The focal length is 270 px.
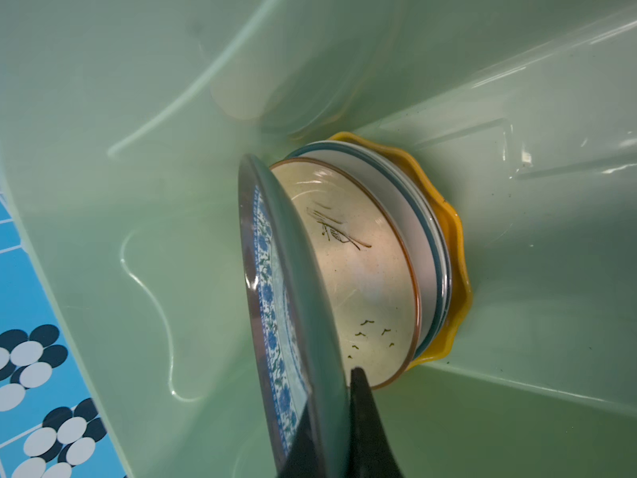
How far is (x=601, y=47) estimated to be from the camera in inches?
4.83

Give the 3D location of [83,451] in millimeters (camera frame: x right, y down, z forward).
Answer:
(-396, 332, 470)

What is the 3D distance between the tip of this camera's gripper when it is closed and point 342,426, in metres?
0.025

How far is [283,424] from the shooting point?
0.156 meters

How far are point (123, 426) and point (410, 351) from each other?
0.217 metres

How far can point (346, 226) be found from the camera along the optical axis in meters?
0.181

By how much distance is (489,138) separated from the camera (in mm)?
162

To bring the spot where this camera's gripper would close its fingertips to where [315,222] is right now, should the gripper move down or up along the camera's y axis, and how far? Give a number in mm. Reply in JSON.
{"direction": "up", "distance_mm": 61}

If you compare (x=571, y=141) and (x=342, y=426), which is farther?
(x=571, y=141)

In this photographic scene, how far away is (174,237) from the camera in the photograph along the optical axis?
0.231 m

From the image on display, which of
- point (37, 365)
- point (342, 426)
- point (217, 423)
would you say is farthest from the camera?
point (37, 365)

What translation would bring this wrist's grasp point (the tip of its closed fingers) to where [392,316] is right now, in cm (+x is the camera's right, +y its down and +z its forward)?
(4.7, 0.0, 8.3)

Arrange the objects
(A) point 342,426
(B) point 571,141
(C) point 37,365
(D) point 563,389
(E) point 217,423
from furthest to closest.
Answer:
1. (C) point 37,365
2. (E) point 217,423
3. (D) point 563,389
4. (B) point 571,141
5. (A) point 342,426

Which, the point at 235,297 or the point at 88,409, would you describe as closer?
the point at 235,297

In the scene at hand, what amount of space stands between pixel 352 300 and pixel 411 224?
73 millimetres

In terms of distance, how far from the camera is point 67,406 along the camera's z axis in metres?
0.470

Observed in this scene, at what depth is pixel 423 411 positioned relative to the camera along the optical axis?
0.650 ft

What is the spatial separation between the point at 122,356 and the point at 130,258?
6.9 cm

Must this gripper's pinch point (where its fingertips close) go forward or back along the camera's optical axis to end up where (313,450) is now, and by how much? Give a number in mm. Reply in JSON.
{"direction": "back", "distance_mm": 32}

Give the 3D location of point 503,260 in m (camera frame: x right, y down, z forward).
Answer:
(0.125, 0.014, 0.176)

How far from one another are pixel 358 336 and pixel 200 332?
0.143 m

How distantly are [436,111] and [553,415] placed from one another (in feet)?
0.656

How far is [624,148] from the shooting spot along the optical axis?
0.128 meters

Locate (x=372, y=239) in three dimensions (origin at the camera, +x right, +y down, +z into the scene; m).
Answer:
(0.036, 0.000, 0.171)

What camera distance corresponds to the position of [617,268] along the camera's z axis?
141 mm

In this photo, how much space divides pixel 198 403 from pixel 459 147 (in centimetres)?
28.4
